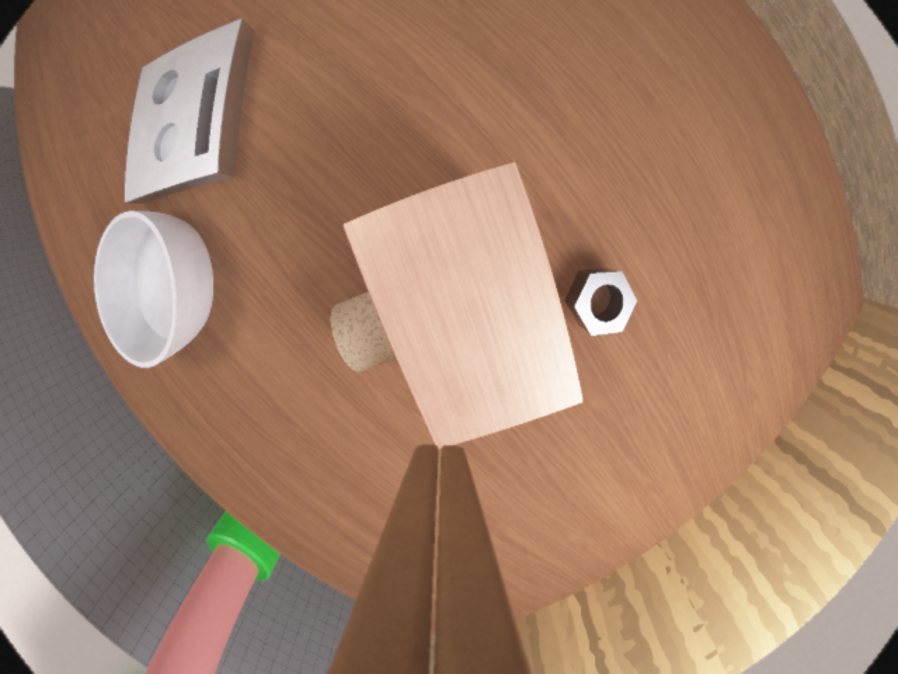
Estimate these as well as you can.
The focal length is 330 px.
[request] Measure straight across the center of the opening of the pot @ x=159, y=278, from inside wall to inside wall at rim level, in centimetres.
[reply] 10.8
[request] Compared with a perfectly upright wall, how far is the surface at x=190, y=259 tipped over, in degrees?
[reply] 5
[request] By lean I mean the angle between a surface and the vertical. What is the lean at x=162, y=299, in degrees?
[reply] 90
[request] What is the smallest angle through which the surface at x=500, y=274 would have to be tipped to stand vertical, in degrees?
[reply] 90
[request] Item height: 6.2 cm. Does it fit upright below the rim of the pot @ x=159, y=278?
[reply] Nope
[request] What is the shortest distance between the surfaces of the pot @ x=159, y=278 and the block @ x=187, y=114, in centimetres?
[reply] 1.6
